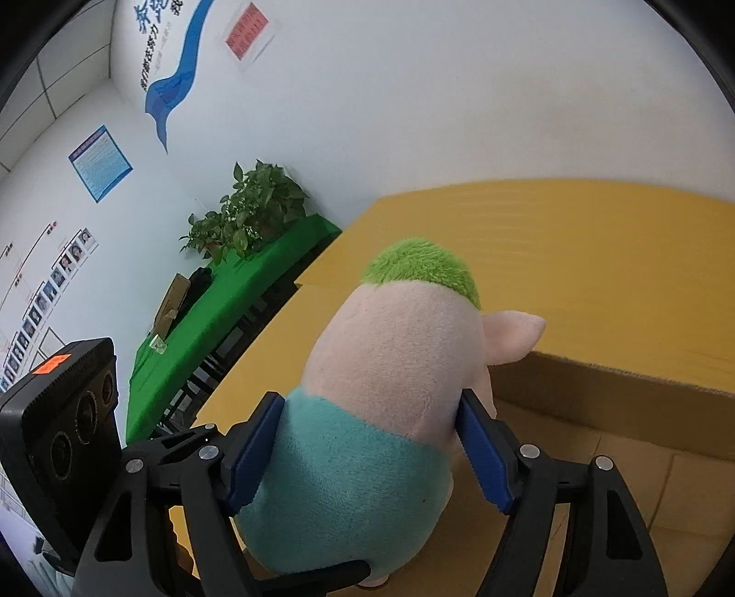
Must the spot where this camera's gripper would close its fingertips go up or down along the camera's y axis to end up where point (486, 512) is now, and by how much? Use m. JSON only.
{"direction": "down", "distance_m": 0.116}

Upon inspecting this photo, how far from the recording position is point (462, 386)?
107 mm

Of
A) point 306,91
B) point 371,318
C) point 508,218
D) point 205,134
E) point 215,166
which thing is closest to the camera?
point 371,318

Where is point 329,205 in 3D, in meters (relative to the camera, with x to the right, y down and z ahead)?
(-0.146, -0.430, 0.999)

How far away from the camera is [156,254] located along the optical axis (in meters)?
1.693

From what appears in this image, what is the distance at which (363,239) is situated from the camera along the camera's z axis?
0.647 meters

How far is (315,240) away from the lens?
1.091 metres

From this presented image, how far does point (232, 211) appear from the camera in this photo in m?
0.981

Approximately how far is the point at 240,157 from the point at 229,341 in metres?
0.835

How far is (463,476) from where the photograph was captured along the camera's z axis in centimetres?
20.3

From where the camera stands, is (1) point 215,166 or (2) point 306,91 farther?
(1) point 215,166

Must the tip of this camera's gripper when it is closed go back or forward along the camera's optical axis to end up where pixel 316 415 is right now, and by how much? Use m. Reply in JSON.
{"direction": "back", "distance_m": 0.034}

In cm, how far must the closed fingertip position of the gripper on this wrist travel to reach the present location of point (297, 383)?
30.3

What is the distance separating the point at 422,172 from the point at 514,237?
378 mm

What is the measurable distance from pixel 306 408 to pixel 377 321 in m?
0.043

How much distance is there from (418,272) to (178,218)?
2345mm

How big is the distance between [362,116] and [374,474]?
774 millimetres

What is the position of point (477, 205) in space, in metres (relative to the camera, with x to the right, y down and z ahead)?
(0.218, -0.230, 0.505)

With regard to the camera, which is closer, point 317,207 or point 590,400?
point 590,400

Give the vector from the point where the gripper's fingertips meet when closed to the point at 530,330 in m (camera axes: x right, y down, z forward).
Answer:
(0.084, -0.031, 0.002)

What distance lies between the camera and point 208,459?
67 mm

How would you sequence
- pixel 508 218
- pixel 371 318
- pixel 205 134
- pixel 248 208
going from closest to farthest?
1. pixel 371 318
2. pixel 508 218
3. pixel 248 208
4. pixel 205 134

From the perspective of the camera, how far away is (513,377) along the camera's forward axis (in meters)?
0.202

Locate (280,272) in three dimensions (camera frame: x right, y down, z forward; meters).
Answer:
(-0.331, -0.181, 1.024)

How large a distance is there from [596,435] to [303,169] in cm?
106.7

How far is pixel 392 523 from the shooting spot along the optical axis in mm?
77

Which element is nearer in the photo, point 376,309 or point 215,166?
point 376,309
